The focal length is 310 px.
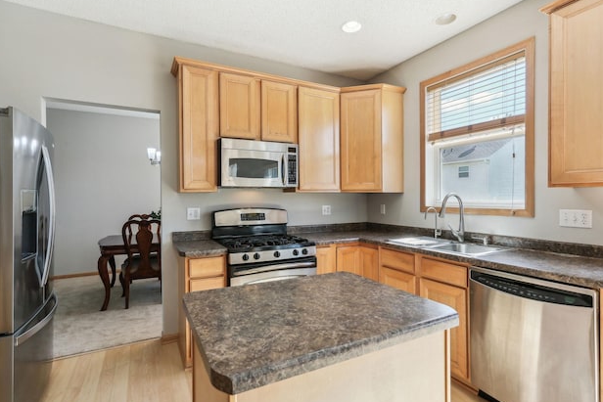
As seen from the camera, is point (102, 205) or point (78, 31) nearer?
point (78, 31)

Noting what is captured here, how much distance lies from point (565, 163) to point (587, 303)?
0.75 meters

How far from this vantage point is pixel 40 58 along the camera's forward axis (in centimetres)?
241

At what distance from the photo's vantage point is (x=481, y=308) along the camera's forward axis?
1.93m

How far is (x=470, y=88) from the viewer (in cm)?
271

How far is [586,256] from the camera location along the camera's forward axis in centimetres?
195

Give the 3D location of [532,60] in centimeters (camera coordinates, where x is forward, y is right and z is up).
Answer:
(221, 163, 100)

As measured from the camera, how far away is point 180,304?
9.22 ft

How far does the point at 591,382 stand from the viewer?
1466mm

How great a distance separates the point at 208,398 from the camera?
94 cm

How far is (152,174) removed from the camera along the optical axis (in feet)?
18.0

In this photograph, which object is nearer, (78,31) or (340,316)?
(340,316)

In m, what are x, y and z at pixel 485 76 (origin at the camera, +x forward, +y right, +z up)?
(2.59, 1.52, 1.03)

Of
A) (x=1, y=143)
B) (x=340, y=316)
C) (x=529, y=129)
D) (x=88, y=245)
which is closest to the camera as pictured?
(x=340, y=316)

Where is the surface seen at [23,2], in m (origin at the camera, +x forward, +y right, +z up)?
(2.31, -2.04, 1.46)

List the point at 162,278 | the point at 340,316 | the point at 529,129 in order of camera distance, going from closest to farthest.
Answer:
the point at 340,316 → the point at 529,129 → the point at 162,278

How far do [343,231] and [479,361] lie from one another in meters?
1.90

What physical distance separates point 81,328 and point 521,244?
13.1 ft

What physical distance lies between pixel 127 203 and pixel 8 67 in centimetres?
325

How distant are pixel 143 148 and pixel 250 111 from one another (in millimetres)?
3449

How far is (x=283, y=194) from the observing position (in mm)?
3321

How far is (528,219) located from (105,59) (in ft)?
11.6

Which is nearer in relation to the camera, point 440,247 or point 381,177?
point 440,247
